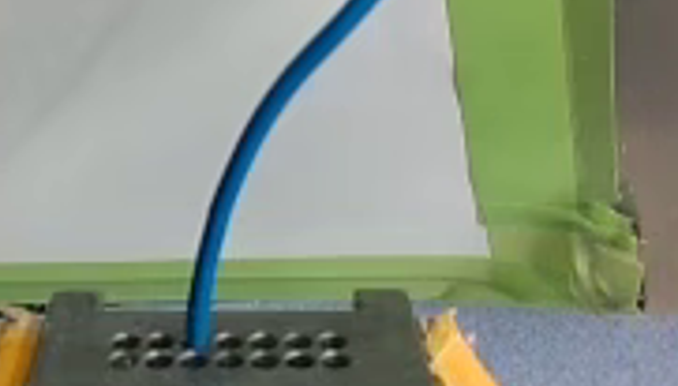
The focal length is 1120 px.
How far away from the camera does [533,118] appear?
0.351 metres

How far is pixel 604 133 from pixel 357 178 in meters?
0.081

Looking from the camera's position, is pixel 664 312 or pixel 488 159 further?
pixel 664 312

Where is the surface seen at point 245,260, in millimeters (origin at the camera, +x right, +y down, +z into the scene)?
(-35, 26, 426)

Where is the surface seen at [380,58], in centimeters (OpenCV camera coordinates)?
(1.2, -4.1, 34.6)

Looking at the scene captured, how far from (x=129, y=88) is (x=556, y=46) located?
0.454 feet

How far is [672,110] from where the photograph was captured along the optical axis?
1.119ft

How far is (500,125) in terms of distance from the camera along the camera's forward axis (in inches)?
14.00

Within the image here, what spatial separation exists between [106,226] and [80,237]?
15mm

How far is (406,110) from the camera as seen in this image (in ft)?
1.179

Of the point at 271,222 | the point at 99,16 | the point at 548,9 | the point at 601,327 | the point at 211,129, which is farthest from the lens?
the point at 601,327

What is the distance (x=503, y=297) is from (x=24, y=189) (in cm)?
18.2

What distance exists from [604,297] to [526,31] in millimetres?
109

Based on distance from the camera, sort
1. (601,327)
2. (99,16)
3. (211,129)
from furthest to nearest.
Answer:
(601,327)
(211,129)
(99,16)

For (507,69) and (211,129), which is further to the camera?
(211,129)

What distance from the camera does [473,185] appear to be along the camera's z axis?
1.235ft

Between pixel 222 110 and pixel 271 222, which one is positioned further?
pixel 271 222

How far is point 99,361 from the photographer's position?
0.121 meters

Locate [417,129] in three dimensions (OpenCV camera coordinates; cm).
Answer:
(2.5, -2.0, 36.3)

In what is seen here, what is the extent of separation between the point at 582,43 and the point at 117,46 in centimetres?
14.4

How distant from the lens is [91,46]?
1.195ft

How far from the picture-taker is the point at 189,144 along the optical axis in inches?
15.21

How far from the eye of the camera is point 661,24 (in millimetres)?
321
